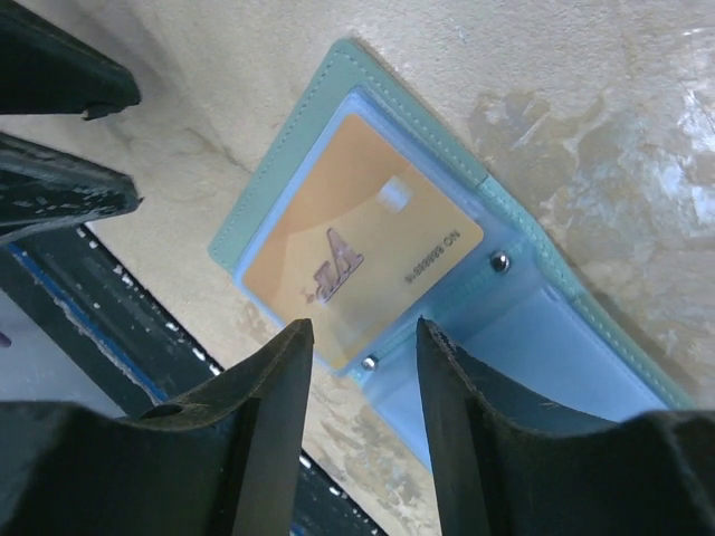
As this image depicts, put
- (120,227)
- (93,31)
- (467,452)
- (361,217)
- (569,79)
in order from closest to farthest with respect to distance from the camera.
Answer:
(467,452)
(569,79)
(361,217)
(93,31)
(120,227)

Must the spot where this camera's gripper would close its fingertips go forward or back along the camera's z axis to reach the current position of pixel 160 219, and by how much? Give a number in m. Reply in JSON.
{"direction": "forward", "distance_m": 0.048}

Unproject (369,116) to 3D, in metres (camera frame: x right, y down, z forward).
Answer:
(0.001, -0.045, 0.126)

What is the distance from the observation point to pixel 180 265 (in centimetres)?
20.7

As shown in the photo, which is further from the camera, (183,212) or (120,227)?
(120,227)

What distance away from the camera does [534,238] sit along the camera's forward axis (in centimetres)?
12.7

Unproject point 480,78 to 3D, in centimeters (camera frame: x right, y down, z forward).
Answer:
(3.1, -5.2, 11.7)

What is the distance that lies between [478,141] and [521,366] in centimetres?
6.8

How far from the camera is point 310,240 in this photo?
0.153 meters

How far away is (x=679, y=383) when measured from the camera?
134mm

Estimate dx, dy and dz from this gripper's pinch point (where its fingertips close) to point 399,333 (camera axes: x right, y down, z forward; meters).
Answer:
(0.013, 0.003, 0.006)

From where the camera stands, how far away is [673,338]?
12.8cm

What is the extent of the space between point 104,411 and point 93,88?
0.838ft

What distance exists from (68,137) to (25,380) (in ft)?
0.812

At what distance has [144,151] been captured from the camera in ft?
0.595

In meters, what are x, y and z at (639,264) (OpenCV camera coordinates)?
(0.077, -0.003, 0.122)

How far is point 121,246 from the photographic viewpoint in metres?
0.220

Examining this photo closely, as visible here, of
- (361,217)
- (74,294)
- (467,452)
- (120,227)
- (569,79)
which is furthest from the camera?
(74,294)

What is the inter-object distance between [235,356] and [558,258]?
0.537 ft

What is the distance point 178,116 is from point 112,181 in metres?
0.060

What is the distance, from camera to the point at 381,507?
0.234m

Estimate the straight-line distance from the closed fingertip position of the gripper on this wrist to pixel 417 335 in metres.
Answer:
0.019

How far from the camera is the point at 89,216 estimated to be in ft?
0.403

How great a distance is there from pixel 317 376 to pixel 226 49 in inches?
5.43

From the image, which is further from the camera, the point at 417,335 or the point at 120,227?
the point at 120,227

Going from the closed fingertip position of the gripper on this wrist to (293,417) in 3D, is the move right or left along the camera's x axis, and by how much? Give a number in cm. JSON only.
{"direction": "left", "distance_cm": 1.7}

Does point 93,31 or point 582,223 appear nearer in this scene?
point 582,223
